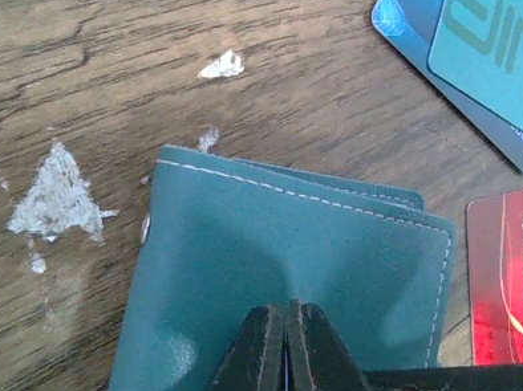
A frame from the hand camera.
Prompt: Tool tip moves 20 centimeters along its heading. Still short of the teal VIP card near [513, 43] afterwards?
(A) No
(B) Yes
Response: (A) No

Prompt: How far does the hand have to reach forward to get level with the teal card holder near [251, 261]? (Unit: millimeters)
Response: 7 millimeters.

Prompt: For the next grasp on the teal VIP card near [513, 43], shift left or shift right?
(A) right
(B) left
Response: (A) right

